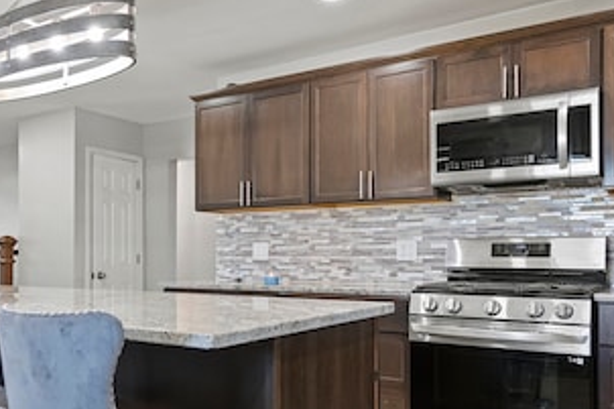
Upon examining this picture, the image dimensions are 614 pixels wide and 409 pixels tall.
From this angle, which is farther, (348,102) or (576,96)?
(348,102)

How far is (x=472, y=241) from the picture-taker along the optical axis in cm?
380

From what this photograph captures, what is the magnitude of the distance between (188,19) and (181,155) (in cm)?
271

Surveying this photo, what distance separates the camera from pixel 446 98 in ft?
12.1

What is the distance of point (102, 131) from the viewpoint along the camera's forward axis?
234 inches

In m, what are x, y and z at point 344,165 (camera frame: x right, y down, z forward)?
(0.21, -0.23, 3.98)

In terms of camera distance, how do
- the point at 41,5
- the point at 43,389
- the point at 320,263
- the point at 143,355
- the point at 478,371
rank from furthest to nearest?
1. the point at 320,263
2. the point at 478,371
3. the point at 41,5
4. the point at 143,355
5. the point at 43,389

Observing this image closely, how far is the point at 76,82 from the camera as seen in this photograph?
2516 mm

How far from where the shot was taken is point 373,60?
391 centimetres

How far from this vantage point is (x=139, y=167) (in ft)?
21.0

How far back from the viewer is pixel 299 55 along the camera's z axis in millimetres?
4477

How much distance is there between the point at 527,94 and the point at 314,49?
1493mm

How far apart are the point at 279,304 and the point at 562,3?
2557mm

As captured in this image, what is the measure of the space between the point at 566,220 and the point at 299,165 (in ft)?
5.16

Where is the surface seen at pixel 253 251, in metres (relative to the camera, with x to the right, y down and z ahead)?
(-0.41, 0.35, 4.67)

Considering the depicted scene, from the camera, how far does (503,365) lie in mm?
3031

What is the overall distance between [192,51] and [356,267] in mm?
1826

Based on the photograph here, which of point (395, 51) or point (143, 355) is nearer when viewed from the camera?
point (143, 355)

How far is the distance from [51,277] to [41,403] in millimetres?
4879

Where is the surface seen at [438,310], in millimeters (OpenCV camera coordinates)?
(639, 533, 3219)

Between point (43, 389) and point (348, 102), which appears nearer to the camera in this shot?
point (43, 389)

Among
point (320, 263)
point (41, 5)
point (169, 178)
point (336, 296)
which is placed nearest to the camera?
point (41, 5)

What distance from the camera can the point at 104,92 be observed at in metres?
5.20
